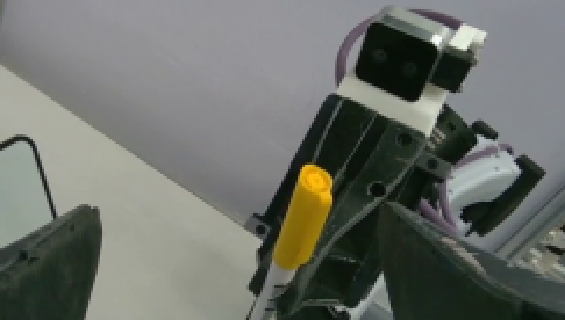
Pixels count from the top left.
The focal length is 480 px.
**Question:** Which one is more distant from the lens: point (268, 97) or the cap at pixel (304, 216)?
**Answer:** Point (268, 97).

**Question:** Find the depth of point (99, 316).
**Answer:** 22.5 inches.

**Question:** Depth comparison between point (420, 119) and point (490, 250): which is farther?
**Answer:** Point (490, 250).

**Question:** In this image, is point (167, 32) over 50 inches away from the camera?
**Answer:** No.

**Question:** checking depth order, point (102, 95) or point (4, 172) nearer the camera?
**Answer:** Point (4, 172).

